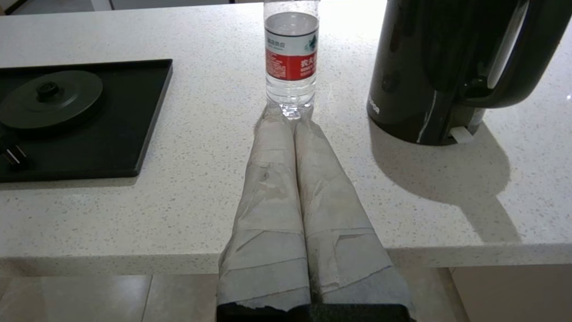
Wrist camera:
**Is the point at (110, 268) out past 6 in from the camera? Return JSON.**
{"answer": true}

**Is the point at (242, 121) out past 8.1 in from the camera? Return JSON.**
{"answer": true}

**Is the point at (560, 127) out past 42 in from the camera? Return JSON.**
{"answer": false}

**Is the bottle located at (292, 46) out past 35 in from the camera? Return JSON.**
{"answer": false}

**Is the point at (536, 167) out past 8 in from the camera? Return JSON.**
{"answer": true}

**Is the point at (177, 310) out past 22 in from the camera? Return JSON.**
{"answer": true}

